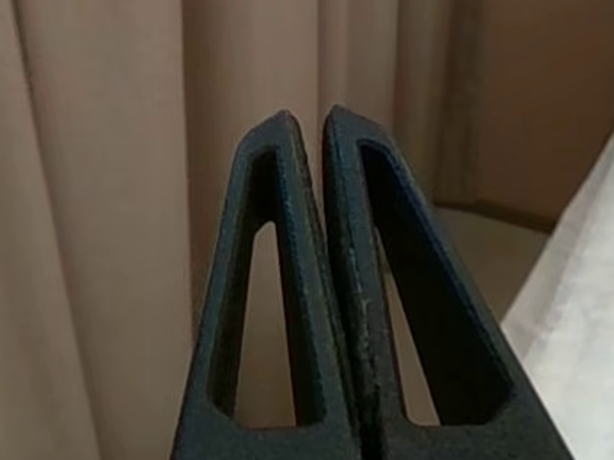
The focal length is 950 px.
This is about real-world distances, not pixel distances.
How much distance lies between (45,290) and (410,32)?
46.91 inches

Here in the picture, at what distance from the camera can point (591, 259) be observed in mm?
1320

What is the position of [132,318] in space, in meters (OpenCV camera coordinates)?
(-0.183, 0.091, 0.966)

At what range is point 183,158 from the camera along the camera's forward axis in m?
0.956

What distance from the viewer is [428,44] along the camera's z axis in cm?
180.3

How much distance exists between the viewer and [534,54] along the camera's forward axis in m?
2.182

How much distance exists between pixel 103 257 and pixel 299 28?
0.475 m

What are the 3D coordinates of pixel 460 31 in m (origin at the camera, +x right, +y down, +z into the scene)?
(0.348, -0.462, 2.186)

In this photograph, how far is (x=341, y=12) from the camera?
1.374 meters

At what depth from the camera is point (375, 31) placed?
61.98 inches

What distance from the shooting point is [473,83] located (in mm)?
2273

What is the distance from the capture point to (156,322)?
3.321ft

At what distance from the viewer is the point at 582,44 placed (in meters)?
2.127

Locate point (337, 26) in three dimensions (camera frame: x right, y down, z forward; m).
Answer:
(0.041, -0.302, 1.386)
